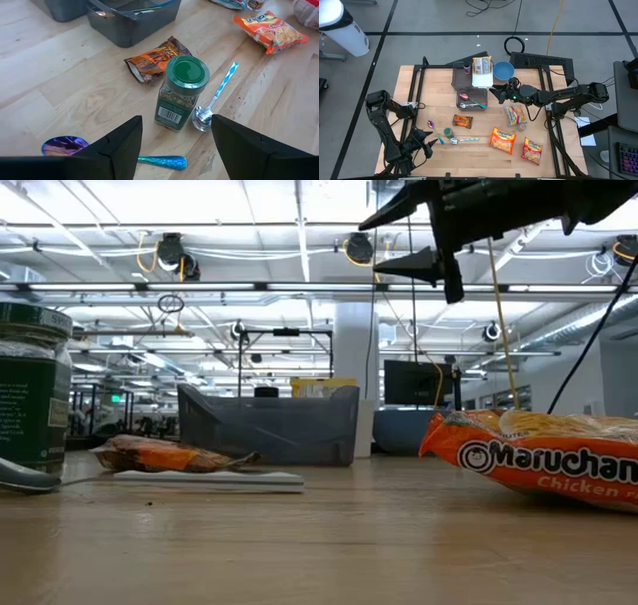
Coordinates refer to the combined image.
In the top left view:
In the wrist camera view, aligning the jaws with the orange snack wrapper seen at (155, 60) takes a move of 21 millimeters to the left and 11 millimeters up.
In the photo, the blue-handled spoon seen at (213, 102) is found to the right of the gripper.
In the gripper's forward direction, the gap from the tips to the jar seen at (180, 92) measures 53 millimeters.
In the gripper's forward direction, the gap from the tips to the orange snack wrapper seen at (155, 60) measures 185 millimeters.
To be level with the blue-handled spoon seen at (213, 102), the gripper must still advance 154 millimeters.
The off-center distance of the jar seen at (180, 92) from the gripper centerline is 9 millimeters to the right.
